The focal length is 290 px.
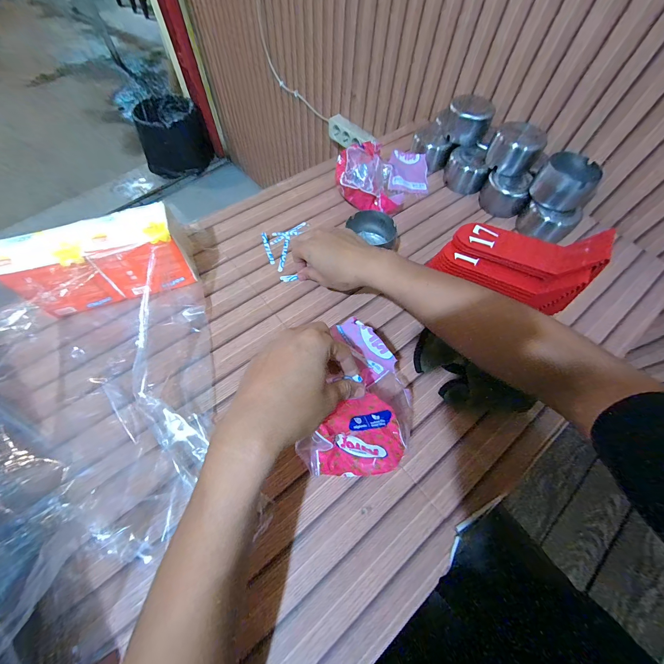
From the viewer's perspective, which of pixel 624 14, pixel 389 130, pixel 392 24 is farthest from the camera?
pixel 389 130

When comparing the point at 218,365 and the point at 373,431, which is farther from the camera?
the point at 218,365

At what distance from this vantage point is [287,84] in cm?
100.4

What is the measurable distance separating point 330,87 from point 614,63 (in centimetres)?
69.6

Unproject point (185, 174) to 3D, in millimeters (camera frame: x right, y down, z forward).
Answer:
(-836, -894, 1641)

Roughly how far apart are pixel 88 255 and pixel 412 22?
2.513 ft

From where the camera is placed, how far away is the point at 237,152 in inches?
63.74

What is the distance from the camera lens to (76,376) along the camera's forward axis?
35.6 centimetres

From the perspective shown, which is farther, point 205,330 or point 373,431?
point 205,330

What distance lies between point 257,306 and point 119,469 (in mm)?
245

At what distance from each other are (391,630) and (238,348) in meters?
0.335

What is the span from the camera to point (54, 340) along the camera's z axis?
1.258 ft

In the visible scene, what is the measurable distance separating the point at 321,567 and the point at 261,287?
352mm

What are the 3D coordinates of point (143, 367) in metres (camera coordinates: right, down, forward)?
(-0.211, 0.040, 0.323)

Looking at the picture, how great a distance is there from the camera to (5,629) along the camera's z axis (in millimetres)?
186

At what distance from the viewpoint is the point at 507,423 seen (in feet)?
1.150

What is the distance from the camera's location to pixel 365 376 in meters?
0.368

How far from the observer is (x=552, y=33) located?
1.499 feet

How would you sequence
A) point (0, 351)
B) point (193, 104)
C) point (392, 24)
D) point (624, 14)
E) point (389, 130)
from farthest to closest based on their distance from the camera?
point (193, 104), point (389, 130), point (392, 24), point (624, 14), point (0, 351)

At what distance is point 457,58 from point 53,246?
0.768m

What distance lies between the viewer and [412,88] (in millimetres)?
677

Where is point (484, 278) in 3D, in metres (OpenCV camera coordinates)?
(0.203, -0.071, 0.384)
